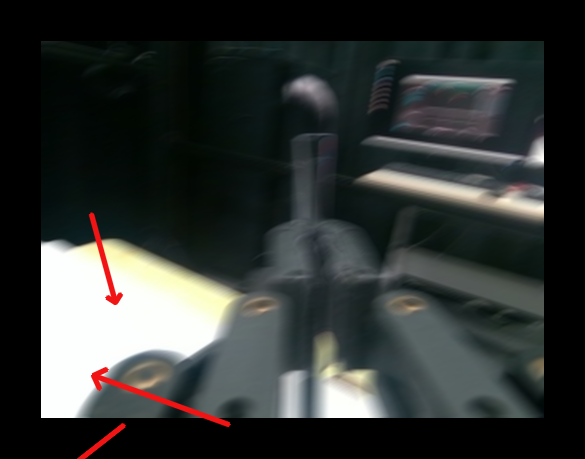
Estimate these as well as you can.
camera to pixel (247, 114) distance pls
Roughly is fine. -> 1.5 metres
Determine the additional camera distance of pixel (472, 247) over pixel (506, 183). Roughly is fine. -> 0.3 metres
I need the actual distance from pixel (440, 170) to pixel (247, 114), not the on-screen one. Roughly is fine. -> 0.9 metres
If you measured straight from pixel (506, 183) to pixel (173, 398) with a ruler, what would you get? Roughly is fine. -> 1.6 metres
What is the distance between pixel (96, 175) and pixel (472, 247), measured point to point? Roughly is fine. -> 1.7 metres
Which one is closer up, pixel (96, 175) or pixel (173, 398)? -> pixel (173, 398)
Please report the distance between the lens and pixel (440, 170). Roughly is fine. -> 1.5 metres
